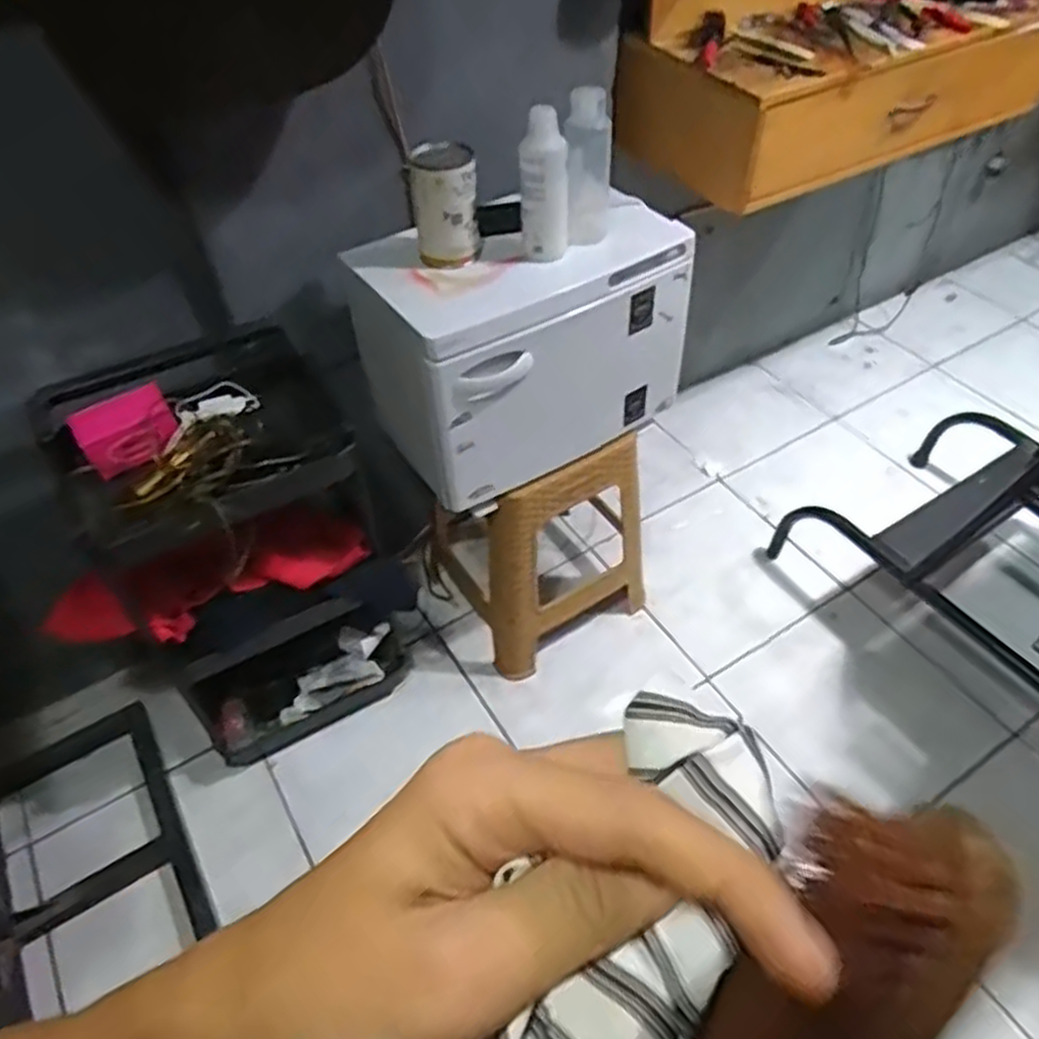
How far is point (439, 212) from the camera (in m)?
1.028
